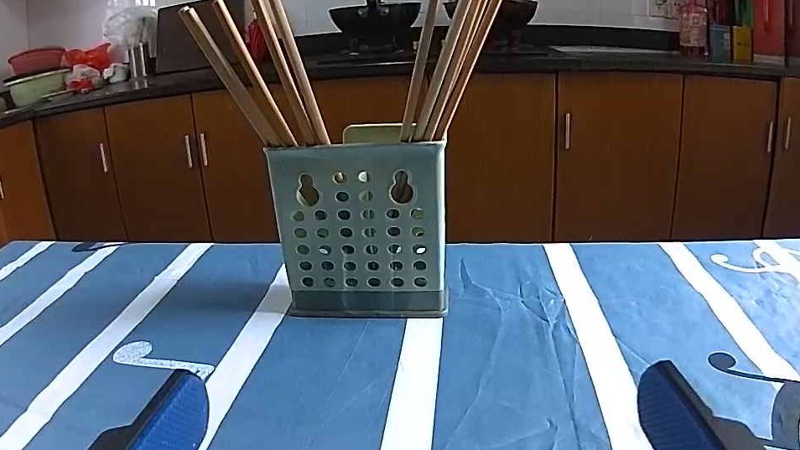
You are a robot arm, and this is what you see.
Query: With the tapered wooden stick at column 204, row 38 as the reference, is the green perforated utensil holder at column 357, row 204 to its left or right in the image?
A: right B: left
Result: A
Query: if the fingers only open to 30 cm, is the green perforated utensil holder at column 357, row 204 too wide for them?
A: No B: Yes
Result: A
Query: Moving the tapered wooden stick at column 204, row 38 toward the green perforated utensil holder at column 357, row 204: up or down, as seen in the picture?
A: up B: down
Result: B
